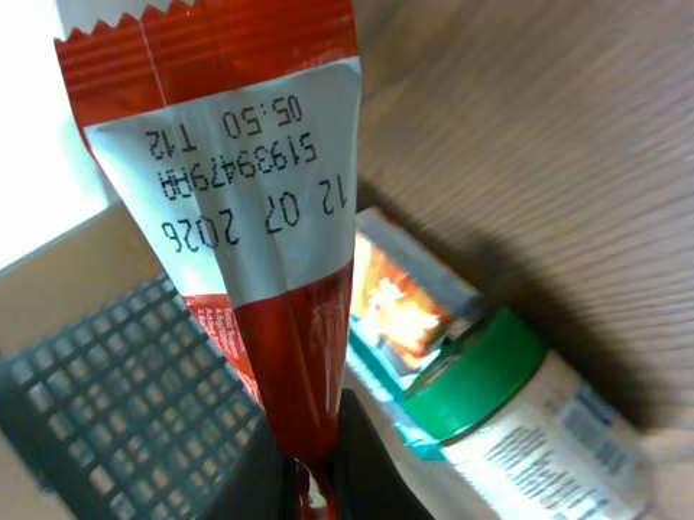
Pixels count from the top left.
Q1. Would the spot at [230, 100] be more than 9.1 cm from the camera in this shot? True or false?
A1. False

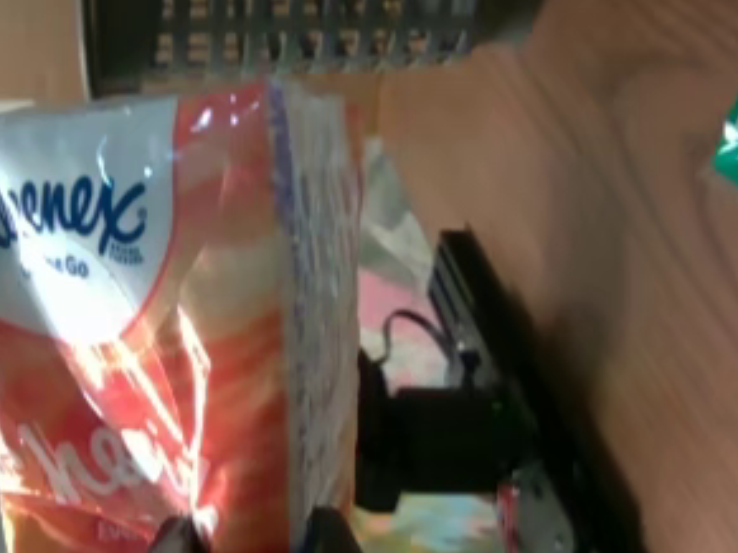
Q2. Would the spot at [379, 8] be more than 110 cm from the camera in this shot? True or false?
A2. False

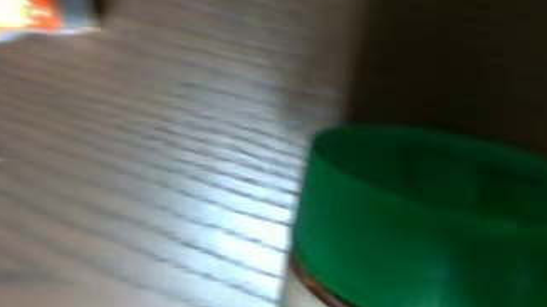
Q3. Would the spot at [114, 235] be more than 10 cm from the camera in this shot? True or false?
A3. True

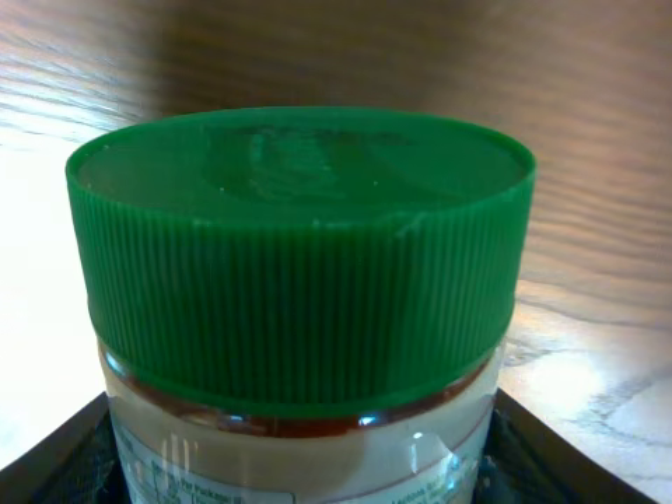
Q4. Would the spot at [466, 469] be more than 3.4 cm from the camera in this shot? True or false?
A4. True

